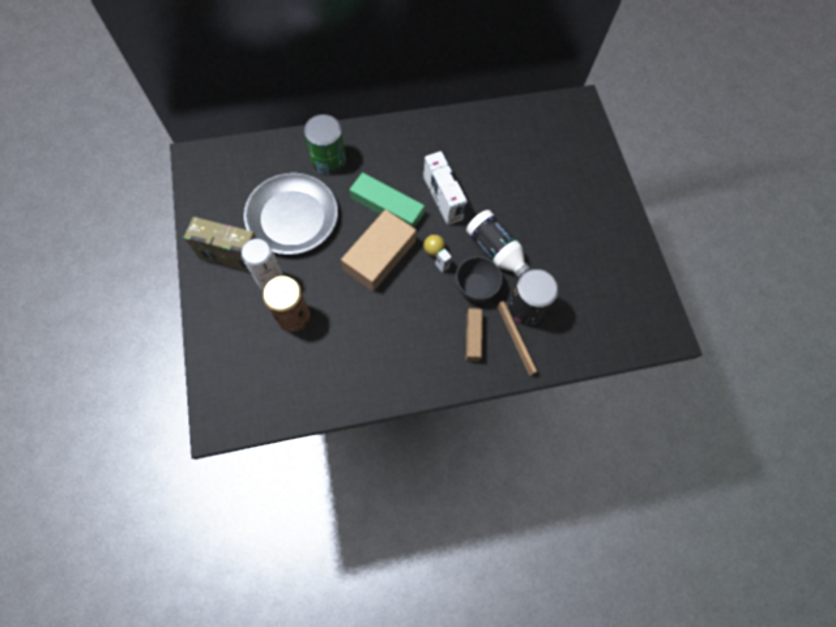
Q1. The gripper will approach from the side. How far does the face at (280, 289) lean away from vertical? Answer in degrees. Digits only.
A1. 90

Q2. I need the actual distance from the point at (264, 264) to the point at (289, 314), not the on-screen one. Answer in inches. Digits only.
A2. 4

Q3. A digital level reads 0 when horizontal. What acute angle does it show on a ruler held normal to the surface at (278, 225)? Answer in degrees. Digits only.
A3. 90

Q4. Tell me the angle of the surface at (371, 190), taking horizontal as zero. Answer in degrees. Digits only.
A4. 0

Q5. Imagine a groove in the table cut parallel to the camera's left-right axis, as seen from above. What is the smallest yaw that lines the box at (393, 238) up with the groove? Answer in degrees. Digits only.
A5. 54

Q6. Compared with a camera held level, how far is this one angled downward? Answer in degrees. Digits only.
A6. 69

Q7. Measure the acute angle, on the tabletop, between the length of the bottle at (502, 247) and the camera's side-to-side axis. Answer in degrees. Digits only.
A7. 53

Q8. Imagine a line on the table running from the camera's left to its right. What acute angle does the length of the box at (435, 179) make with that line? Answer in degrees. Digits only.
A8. 67

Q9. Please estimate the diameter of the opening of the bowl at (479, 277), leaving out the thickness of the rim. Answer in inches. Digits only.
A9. 3

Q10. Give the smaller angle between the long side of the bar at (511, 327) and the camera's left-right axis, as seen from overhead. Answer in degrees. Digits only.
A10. 69

